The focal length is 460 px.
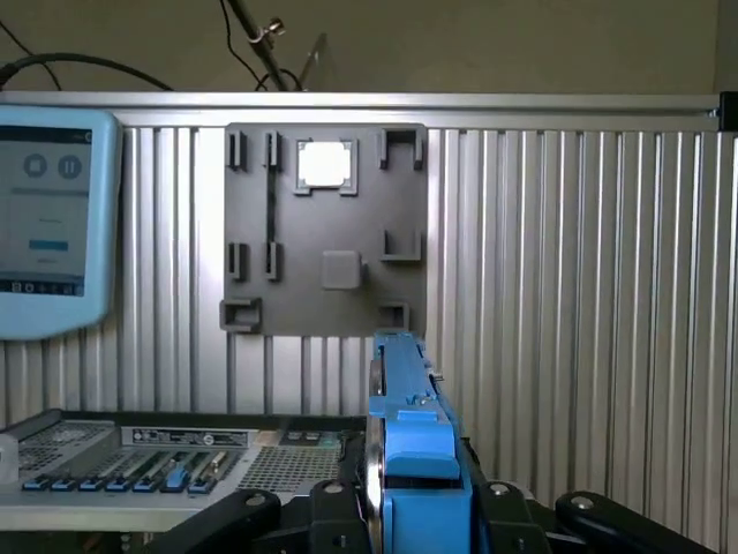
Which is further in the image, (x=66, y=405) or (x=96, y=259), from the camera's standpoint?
(x=66, y=405)

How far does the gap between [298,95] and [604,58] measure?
3.990ft

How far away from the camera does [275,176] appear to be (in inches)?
18.12

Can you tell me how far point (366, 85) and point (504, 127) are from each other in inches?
37.37

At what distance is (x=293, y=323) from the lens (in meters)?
0.47

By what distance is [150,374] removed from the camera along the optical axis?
0.48 meters

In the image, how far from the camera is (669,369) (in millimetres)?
468

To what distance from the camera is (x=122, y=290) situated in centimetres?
47.4

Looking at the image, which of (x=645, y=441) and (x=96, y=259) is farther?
(x=645, y=441)

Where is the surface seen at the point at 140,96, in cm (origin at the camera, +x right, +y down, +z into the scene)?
(-23.8, -19.4, 47.0)

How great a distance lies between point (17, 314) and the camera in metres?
0.44

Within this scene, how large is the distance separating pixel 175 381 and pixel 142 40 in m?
1.27

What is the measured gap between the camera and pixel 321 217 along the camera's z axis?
0.46 m

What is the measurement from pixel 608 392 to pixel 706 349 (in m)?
0.11

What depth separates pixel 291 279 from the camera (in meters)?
0.47

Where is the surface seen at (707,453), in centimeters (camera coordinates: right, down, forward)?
(35.4, 17.8, 46.8)

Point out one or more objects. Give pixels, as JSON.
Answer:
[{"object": "disk", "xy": [409, 403]}]

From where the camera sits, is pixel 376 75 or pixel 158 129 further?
pixel 376 75
